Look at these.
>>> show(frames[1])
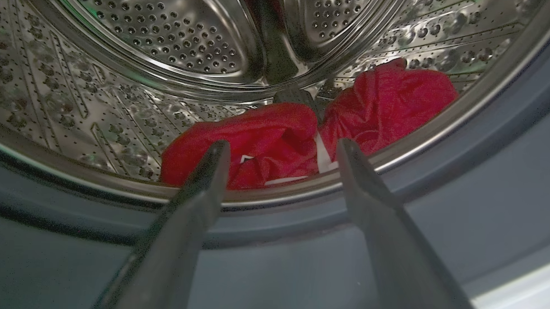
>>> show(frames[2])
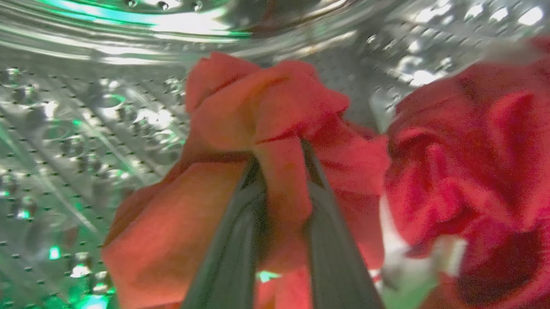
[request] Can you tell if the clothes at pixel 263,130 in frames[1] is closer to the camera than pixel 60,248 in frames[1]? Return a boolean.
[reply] False
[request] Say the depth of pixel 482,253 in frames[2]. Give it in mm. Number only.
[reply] 143
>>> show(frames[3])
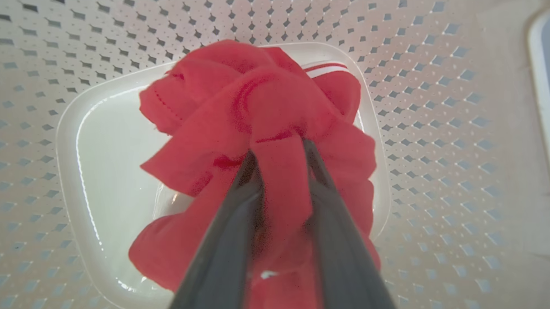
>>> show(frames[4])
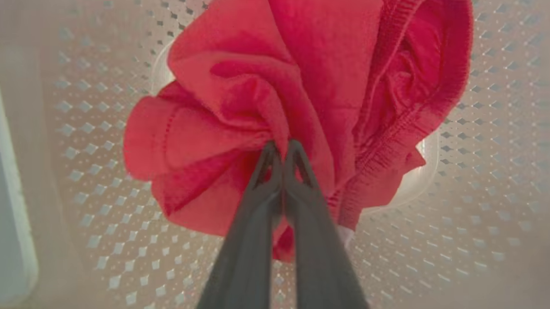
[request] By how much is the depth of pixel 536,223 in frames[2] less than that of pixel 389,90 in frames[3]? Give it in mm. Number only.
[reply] 89
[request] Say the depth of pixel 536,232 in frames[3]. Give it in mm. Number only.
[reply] 137
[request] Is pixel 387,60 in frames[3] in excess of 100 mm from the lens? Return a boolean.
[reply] True
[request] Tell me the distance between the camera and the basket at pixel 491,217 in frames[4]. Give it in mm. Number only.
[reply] 201
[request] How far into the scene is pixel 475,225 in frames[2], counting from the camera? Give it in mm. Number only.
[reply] 149
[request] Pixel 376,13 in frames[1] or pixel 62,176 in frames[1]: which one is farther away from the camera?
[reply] pixel 376,13 in frames[1]
